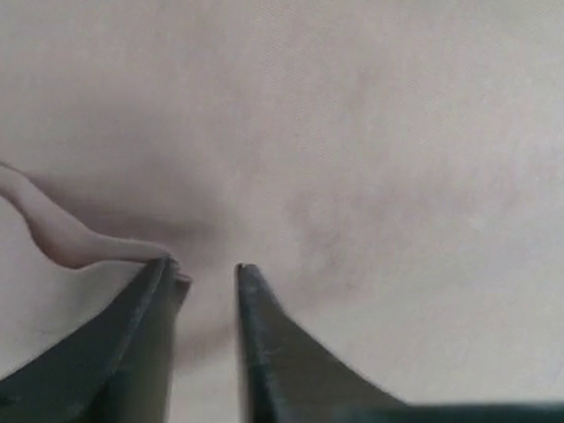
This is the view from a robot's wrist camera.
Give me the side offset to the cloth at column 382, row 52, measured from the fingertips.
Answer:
It comes to 47 mm right.
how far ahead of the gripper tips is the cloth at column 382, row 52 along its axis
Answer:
52 mm or so.
